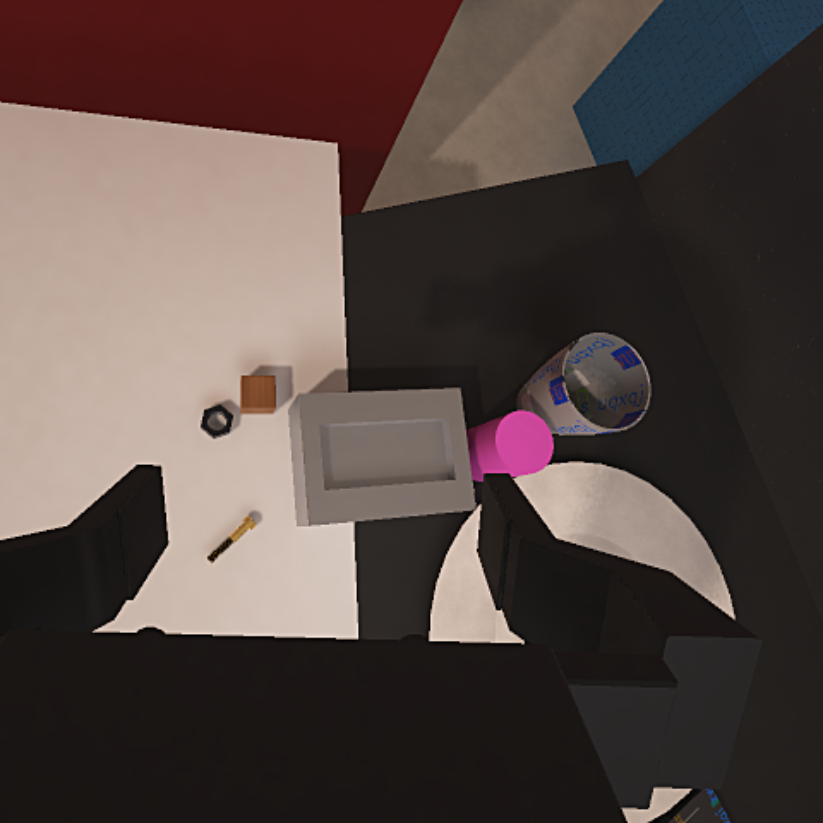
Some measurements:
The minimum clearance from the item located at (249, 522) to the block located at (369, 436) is 0.027 m.
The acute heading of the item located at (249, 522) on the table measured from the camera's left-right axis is 45°.
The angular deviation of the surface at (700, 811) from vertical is 90°.
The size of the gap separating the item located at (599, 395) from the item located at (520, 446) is 0.013 m.
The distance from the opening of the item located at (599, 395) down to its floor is 0.077 m.
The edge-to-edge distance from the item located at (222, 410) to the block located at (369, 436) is 0.038 m.
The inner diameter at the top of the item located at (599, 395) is 0.064 m.
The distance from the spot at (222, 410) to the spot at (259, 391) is 0.029 m.
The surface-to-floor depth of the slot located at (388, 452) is 0.011 m.
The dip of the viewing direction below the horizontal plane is 67°.
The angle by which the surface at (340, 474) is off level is 0°.
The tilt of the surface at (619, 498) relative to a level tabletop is 8°.
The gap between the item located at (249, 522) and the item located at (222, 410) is 0.055 m.
